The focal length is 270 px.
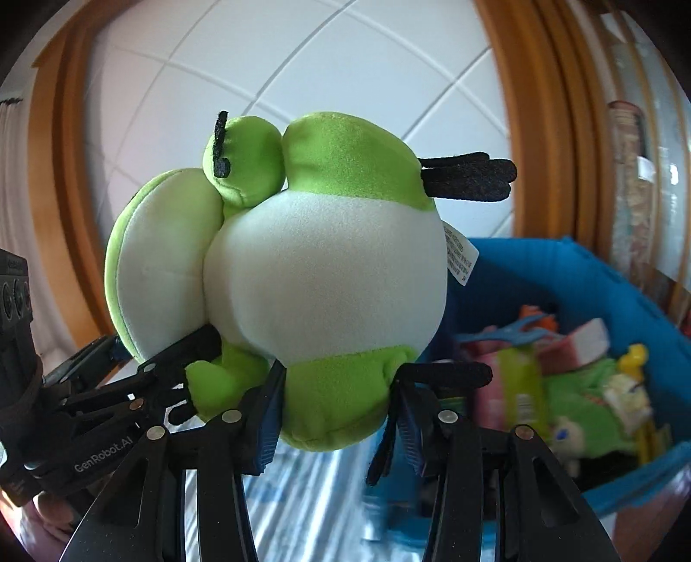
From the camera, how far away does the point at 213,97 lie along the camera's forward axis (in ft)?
1.82

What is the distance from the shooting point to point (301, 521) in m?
0.32

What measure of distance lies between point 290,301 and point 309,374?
2.8 cm

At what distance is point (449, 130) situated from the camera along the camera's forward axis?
2.024 ft

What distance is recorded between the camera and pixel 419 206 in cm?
10.0

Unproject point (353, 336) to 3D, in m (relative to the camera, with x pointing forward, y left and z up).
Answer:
(0.095, -0.005, -0.015)

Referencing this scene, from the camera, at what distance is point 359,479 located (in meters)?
0.39

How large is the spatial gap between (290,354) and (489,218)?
2.787ft

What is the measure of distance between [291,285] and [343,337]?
0.087ft

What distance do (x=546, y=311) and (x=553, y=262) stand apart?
0.12 metres

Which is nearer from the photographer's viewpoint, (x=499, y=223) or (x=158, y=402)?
(x=158, y=402)

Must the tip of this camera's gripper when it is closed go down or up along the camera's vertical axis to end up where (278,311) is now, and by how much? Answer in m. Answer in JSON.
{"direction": "up", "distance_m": 0.031}

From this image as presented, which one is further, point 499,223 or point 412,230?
point 499,223

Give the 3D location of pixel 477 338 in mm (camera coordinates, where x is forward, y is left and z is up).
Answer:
(476, -271, -85)

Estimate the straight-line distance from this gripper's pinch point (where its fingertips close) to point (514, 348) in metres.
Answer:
0.33

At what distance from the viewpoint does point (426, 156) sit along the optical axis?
65.6cm

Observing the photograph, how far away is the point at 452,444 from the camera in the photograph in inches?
2.45

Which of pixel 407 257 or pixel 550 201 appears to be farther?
pixel 550 201

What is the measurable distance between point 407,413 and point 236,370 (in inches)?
2.90

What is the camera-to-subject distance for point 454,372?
9.2 cm

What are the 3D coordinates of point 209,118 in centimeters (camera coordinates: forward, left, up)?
(58.5, 38.5, 51.9)

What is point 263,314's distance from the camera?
3.83 inches

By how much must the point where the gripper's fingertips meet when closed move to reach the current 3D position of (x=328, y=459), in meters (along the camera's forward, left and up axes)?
(0.303, 0.023, -0.271)

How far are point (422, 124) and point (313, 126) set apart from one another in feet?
2.33

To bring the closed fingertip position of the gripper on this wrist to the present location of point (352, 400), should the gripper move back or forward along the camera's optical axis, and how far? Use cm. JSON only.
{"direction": "back", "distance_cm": 3.6}

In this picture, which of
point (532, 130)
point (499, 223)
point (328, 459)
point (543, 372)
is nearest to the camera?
point (543, 372)

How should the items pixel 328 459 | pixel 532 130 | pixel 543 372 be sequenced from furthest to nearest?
1. pixel 532 130
2. pixel 328 459
3. pixel 543 372
